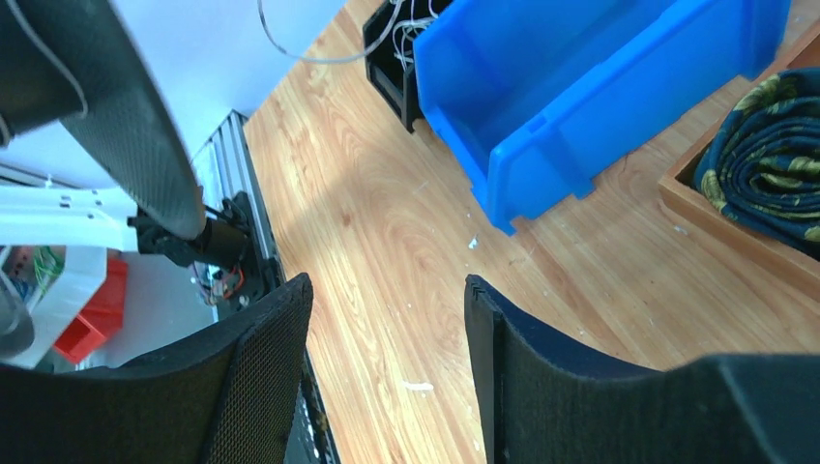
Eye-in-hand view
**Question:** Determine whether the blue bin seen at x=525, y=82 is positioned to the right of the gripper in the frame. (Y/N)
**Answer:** Y.

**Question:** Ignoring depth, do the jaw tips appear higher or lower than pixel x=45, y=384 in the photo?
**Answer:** Higher.

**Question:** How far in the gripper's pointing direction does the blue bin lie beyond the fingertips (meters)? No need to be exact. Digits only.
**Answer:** 0.28

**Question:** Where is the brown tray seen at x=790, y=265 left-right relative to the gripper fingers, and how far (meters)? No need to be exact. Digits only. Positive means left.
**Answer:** -0.21

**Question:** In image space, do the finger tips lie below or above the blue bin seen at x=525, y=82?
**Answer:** Below.

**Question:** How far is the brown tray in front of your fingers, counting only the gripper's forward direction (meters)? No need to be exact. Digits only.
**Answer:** 0.04

